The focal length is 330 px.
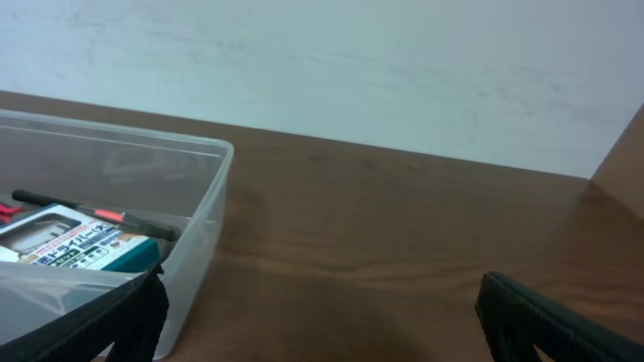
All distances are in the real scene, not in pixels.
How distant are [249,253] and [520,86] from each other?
1.674 ft

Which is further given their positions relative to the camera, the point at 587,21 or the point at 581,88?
the point at 581,88

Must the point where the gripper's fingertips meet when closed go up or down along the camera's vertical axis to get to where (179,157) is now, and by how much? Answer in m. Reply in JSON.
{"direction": "up", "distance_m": 0.057}

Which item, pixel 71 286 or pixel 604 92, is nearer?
pixel 71 286

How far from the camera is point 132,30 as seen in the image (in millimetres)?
511

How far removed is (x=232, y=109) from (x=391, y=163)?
0.293 metres

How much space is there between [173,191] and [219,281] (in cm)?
11.5

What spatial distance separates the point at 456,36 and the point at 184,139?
0.429m

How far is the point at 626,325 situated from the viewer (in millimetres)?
329

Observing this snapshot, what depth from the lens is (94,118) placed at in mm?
542

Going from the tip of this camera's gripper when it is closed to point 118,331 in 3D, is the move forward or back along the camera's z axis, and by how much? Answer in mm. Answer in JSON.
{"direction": "back", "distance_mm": 19}

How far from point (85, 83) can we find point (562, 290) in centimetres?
76.1

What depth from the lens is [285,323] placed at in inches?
10.85

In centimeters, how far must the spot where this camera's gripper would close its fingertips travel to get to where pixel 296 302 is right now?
21.5

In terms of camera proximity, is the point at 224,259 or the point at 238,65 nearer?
the point at 224,259

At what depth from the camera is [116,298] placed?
0.076m

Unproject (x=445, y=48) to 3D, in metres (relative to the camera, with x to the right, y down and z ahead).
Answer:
(0.198, -0.206, 0.510)

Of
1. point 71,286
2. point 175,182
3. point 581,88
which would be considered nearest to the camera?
point 71,286

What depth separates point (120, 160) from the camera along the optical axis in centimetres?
33.5

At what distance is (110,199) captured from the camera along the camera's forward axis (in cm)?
36.6

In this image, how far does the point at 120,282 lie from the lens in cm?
17.3

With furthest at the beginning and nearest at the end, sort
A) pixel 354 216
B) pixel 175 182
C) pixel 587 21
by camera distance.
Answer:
pixel 587 21
pixel 354 216
pixel 175 182

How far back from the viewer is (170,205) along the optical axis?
1.190ft

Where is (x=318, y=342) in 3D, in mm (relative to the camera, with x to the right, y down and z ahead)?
(0, 132, 264)

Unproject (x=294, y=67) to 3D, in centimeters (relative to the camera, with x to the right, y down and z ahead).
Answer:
(-4.0, -18.0, 52.6)

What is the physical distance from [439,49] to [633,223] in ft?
1.344

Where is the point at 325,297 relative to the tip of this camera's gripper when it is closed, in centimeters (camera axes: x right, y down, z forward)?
(0.6, 7.5, 21.1)
